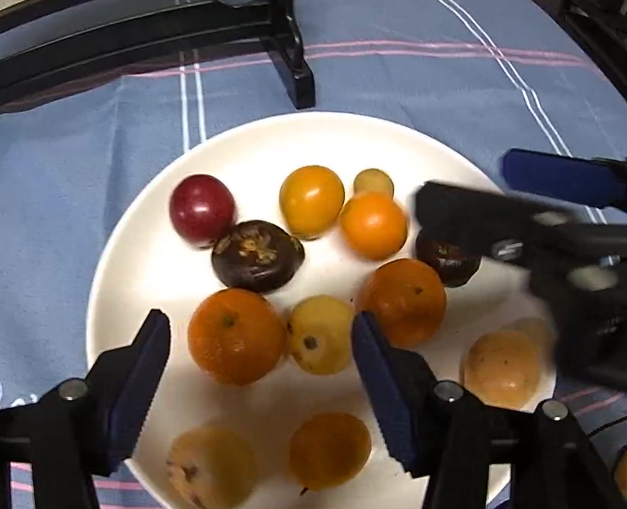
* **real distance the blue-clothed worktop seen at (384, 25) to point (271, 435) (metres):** 0.364
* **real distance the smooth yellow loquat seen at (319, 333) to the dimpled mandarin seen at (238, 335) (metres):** 0.036
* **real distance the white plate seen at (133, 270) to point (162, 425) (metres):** 0.084
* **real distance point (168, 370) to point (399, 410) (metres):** 0.138
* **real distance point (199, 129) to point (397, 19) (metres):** 0.243
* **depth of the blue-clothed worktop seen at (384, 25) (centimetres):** 33.1
